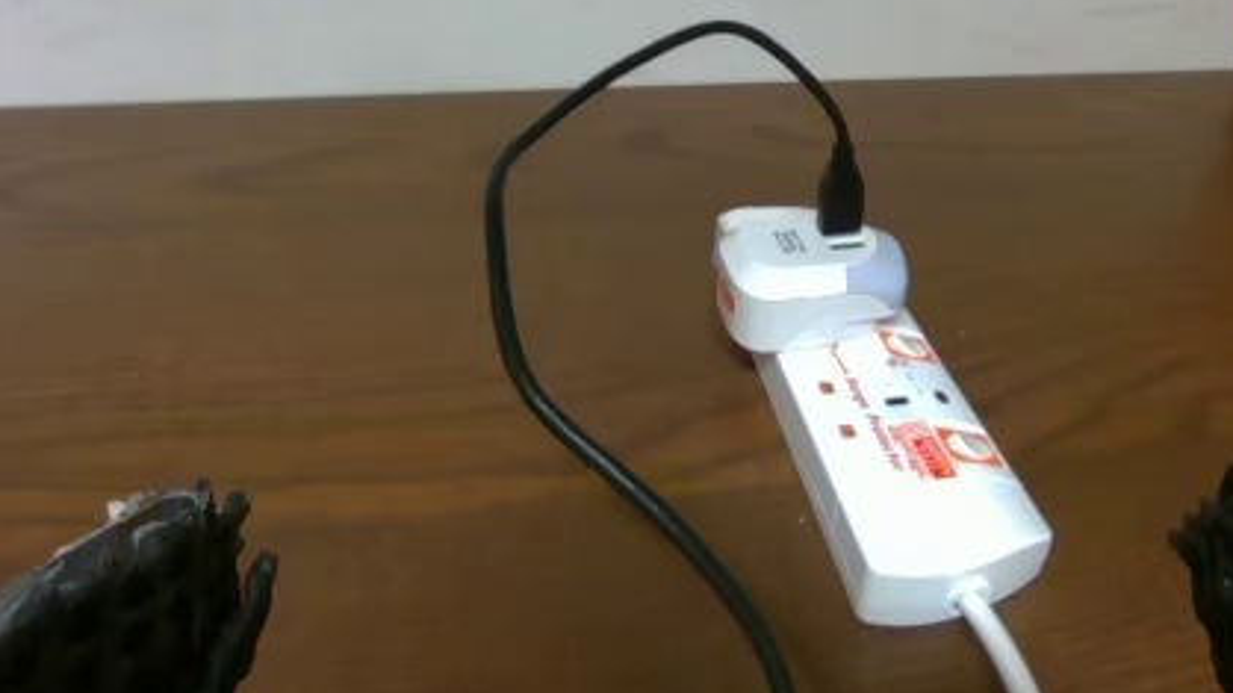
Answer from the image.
**check: width of the white adapter at pixel x=812, y=284 < 3 centimeters? Yes or no?**
No

**what depth is the white adapter at pixel x=812, y=284 at
I need it in cm.**
About 35.4 centimeters

